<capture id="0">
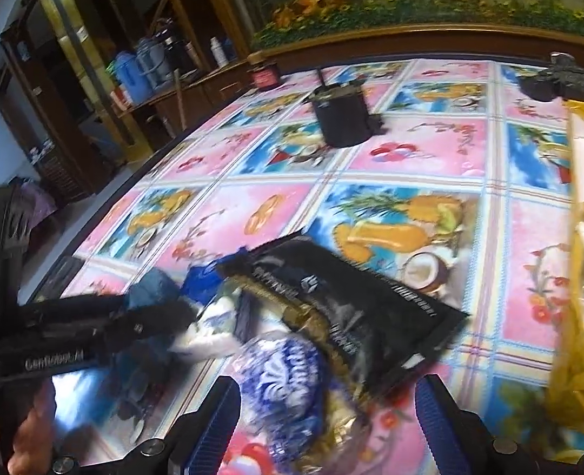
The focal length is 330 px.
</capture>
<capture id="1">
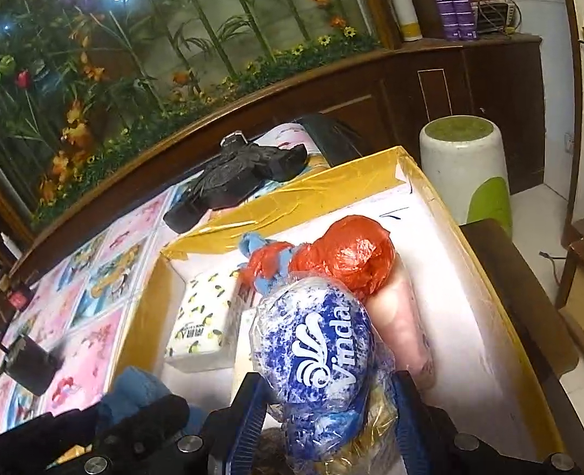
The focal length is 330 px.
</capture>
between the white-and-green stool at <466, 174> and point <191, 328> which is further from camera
Given the white-and-green stool at <466, 174> and point <191, 328>, the farther one from the lens is the white-and-green stool at <466, 174>.
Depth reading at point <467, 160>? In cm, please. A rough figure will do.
Point <467, 160> lies at roughly 86 centimeters from the camera.
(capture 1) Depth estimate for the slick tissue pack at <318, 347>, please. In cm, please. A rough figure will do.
Seen from the camera, the slick tissue pack at <318, 347> lies at a depth of 11 centimeters.
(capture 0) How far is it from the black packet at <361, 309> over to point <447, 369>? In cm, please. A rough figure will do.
The straight-line distance between the black packet at <361, 309> and point <447, 369> is 5 centimeters.
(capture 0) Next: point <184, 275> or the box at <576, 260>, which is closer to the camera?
Of point <184, 275> and the box at <576, 260>, the one in front from the camera's view is the box at <576, 260>.
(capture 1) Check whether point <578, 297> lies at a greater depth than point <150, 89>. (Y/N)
N
